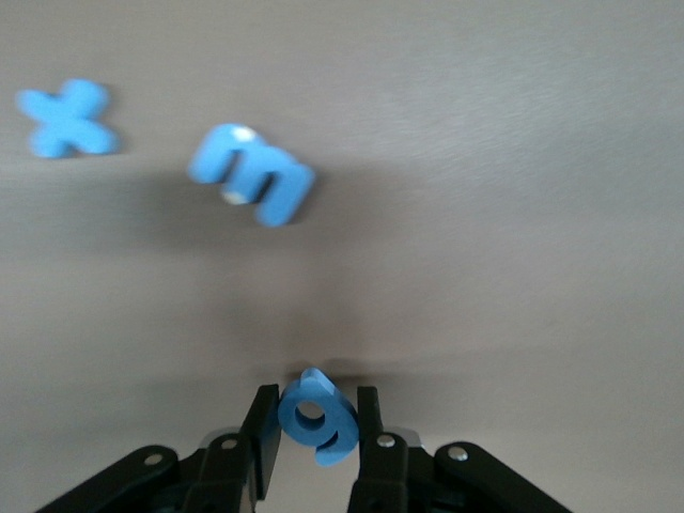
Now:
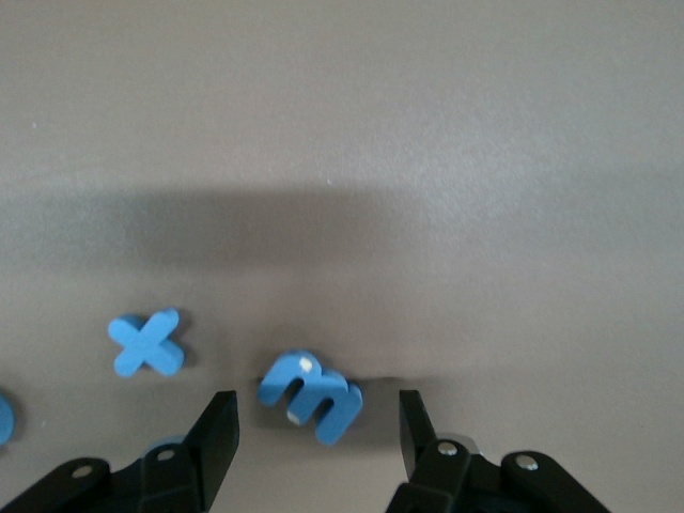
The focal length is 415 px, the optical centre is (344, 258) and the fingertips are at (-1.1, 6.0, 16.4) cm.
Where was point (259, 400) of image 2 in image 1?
[188, 174]
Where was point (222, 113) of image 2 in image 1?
out of view
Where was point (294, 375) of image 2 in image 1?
[231, 144]
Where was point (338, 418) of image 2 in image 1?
[284, 193]
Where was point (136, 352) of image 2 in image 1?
[56, 129]
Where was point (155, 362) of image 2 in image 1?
[80, 141]
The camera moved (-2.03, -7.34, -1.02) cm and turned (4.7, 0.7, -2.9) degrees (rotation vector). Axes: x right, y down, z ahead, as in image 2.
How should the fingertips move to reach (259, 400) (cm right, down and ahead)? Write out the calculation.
Same point in image 1: (188, 174)
Lens distortion: small
Corrected for the turn = (188, 174) rotated by (-4.7, -0.7, 2.9) degrees = (188, 201)
Disparity in y = 201 - 400 = -199 px
Pixels from centre = 201 - 258 = -57 px
Depth = (focal length * move down - pixels from centre * move ahead) / disparity = (415 * (-7.34) - (-57) * (-1.02)) / (-199) = (-3046.1 - 58.14) / (-199) = -3104.24 / (-199) = 15.6 cm
Right of the camera = (x - centre x) * depth / focal length = (259 - 344) * 15.6 / 415 = -3.2 cm
Down from the camera = (y - centre y) * depth / focal length = (400 - 258) * 15.6 / 415 = 5.3 cm
From the fingertips = (right, down, depth) - fingertips = (-3.2, 5.3, 15.6) - (-1.1, 6.0, 16.4) = (-2.1, -0.7, -0.8) cm
Between the fingers? maybe
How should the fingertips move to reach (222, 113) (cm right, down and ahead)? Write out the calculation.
Same point in image 1: out of view, so can't triangulate
Estimated depth ≈ 15.2 cm
Right of the camera = (x - centre x) * depth / focal length = (222 - 344) * 15.2 / 415 = -4.5 cm
Down from the camera = (y - centre y) * depth / focal length = (113 - 258) * 15.2 / 415 = -5.3 cm
From the fingertips = (right, down, depth) - fingertips = (-4.5, -5.3, 15.2) - (-1.1, 6.0, 16.4) = (-3.4, -11.3, -1.2) cm
Between the fingers? no
